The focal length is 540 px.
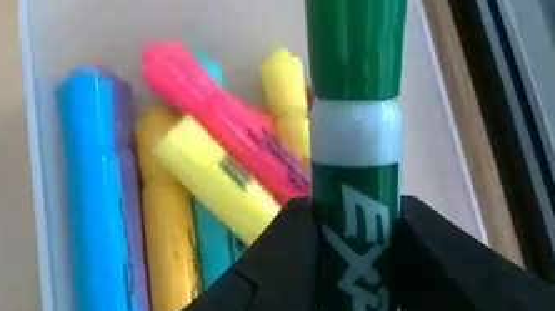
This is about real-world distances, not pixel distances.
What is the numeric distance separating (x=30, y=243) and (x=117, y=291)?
4.3 cm

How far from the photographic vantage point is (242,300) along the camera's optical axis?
66 mm

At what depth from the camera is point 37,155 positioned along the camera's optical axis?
0.643ft

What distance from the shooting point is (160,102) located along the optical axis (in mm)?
204

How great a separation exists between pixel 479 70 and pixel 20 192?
216mm

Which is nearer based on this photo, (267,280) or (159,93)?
(267,280)

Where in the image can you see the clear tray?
[40,24]

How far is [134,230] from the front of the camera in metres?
0.186

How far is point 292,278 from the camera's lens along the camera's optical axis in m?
0.072

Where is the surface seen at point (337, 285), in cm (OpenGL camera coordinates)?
(1.0, -2.2, -9.1)

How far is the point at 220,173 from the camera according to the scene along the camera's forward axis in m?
0.180

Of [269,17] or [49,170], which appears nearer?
[49,170]

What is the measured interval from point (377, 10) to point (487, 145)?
201 millimetres

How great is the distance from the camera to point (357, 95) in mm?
85

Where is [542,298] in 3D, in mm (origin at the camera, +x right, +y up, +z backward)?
(33, -18, -66)

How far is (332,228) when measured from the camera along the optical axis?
0.091 metres

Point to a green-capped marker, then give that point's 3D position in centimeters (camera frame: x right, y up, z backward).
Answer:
(352, 57), at (1.2, 1.5, -8.4)
